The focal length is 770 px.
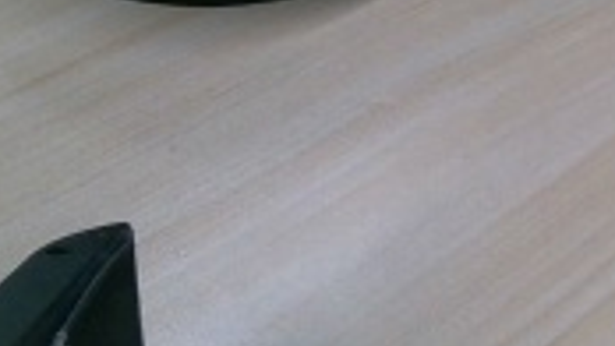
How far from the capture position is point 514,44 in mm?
197

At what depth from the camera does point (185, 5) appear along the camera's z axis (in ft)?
0.614

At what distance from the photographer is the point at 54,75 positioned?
0.172m

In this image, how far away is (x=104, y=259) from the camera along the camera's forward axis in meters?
0.087

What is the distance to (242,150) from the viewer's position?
169mm

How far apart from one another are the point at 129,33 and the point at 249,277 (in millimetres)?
66

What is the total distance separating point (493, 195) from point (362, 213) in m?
0.031

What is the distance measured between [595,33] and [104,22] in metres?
0.125

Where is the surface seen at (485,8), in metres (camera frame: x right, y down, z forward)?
(0.047, -0.043, 0.202)

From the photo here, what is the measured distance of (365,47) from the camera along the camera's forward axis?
0.189 meters

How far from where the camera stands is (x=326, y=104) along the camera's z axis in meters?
0.178

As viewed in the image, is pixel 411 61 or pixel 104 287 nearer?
pixel 104 287

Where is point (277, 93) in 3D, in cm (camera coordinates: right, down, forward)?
(-0.7, -1.8, 17.8)

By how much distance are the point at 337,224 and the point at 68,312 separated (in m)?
0.091

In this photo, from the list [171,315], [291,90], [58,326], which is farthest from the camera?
[291,90]

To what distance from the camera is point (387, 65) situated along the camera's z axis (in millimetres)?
187

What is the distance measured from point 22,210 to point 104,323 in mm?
78

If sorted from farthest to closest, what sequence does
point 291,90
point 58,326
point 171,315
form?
point 291,90 > point 171,315 > point 58,326

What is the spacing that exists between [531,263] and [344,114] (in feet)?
0.176

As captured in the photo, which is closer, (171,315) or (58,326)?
(58,326)

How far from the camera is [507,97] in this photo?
0.187 metres

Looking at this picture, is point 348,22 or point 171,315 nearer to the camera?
point 171,315

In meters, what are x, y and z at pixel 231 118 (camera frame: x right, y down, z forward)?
(-0.017, -0.012, 0.173)
